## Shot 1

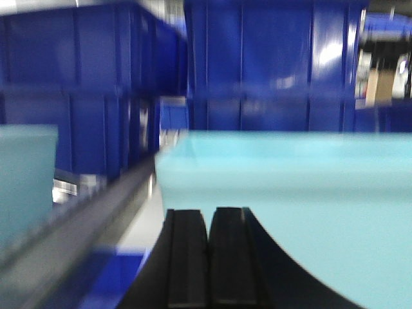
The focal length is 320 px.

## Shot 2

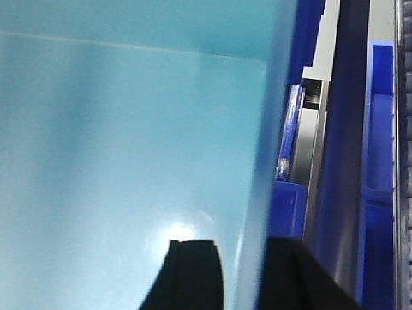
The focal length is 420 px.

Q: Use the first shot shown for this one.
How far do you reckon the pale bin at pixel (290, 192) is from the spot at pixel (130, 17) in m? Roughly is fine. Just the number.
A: 0.50
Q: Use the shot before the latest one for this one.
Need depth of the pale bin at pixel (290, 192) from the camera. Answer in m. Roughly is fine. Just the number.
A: 0.23
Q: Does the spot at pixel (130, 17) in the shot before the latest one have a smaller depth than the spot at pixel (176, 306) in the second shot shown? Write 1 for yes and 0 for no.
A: 0
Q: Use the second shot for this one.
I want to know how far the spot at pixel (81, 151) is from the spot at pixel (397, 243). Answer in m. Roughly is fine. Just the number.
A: 0.32
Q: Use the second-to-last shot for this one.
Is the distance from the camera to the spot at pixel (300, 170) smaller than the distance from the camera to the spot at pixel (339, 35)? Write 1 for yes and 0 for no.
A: 1
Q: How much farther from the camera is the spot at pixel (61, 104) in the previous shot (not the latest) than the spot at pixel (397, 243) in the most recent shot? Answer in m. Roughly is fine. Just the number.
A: 0.21
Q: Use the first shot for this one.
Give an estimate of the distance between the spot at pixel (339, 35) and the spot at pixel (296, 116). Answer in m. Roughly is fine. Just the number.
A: 0.17
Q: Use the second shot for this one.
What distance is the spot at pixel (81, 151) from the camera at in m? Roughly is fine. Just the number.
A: 0.21
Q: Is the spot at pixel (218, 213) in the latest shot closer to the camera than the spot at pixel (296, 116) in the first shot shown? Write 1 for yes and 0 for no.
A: 1
